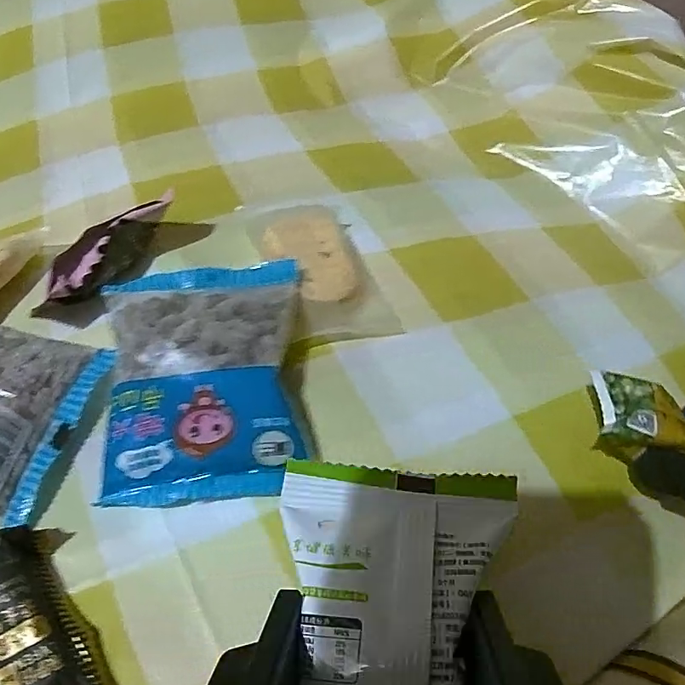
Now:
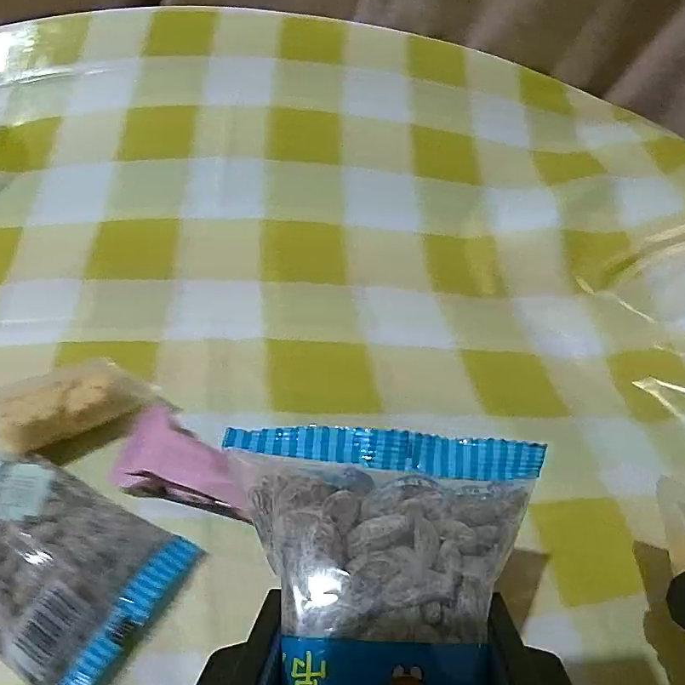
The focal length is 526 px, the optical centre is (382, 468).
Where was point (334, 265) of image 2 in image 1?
[183, 113]
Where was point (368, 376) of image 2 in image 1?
[229, 186]
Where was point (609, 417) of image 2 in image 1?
[462, 178]
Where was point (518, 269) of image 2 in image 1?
[355, 78]
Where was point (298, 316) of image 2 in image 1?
[158, 160]
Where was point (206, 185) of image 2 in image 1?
[54, 86]
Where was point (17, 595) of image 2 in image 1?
out of view
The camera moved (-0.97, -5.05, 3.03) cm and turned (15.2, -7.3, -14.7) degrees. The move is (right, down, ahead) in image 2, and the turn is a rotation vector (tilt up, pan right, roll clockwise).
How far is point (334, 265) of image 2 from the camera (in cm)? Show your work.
Same point in image 1: (183, 113)
Lens distortion: too large to triangulate
Estimated depth ≈ 31.9 cm
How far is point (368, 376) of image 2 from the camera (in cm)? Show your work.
Same point in image 1: (229, 186)
Lens distortion: too large to triangulate
Estimated depth ≈ 26.9 cm
